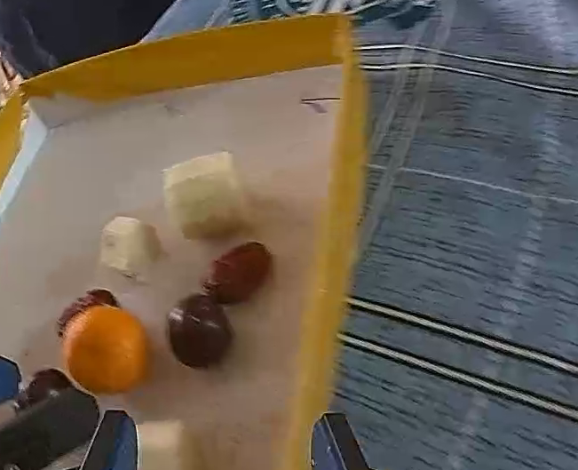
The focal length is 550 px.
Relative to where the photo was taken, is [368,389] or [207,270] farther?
[207,270]

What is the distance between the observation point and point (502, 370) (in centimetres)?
18.2

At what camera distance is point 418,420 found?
182 millimetres

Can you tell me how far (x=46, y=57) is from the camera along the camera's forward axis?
28.77 inches

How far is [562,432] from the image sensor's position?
162mm

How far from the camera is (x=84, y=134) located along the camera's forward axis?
338 mm

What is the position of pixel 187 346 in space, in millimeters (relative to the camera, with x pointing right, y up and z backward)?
(-39, -43, -206)

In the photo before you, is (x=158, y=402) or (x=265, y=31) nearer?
(x=158, y=402)

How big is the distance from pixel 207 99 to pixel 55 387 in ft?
0.626

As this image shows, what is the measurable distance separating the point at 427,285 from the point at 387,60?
0.146m

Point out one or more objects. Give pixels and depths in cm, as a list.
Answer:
- orange (106, 349): 20.1 cm
- yellow-rimmed tray (344, 205): 21.0 cm

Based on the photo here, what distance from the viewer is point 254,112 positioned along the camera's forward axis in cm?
30.1

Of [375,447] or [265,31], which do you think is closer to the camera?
[375,447]

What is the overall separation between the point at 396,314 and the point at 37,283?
7.44 inches

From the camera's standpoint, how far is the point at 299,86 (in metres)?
0.301

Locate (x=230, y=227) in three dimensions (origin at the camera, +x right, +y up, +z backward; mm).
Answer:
(-26, 3, -246)

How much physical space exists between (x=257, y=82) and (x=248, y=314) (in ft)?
0.491

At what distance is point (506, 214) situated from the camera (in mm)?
218
